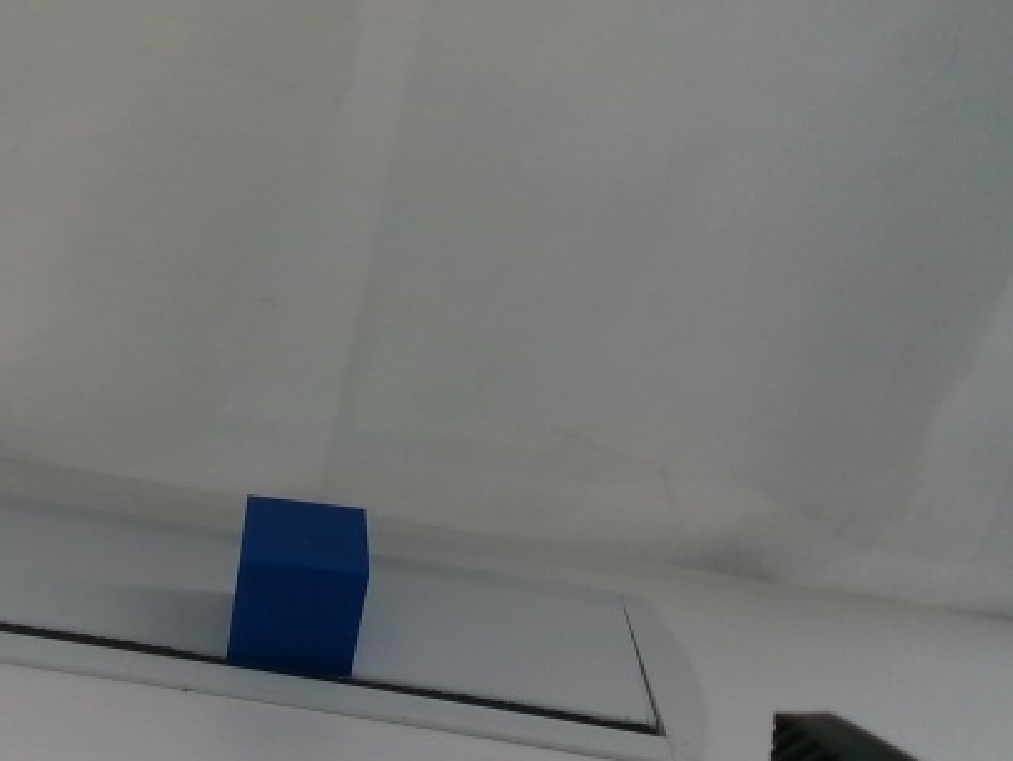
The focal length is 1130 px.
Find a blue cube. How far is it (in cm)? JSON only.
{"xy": [300, 582], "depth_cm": 40.7}
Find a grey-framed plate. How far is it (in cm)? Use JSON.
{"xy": [51, 602], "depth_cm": 44.3}
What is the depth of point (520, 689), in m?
0.432
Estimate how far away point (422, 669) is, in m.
0.435
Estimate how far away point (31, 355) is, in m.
0.545
